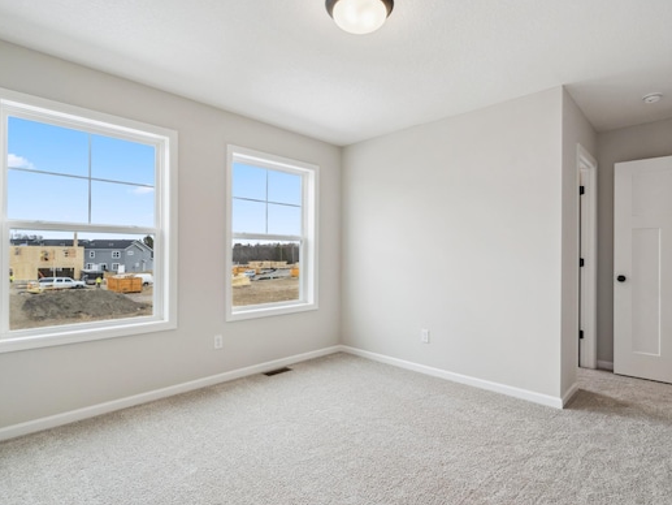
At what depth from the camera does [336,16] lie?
2.06m

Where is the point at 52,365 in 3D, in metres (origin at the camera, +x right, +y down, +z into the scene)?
(-1.96, 0.78, 2.79)

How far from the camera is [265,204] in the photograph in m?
4.20

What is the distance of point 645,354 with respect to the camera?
138 inches

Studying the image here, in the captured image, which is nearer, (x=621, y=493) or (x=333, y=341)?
(x=621, y=493)

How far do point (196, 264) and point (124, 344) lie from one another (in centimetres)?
84

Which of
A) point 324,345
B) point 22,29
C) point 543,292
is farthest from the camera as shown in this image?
point 324,345

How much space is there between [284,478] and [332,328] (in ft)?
8.69

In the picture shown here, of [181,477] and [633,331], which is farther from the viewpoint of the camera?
[633,331]

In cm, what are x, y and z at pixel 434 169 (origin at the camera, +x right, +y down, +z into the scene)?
(101, -83, 381)

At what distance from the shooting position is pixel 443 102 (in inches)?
132

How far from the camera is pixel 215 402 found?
3165 mm

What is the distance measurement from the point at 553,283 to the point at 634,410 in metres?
1.14

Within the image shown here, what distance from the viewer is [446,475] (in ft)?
6.72

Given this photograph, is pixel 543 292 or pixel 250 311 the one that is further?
pixel 250 311

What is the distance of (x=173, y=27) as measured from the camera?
7.83 ft

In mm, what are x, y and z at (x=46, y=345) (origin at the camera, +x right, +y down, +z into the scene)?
(-1982, 641, 2766)

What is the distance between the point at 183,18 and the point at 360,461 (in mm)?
2776

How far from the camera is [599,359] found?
393 cm

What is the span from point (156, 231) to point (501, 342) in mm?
3143

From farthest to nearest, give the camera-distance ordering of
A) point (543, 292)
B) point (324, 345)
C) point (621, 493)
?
point (324, 345), point (543, 292), point (621, 493)

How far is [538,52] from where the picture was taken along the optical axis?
97.3 inches

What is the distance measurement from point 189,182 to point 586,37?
3176 mm
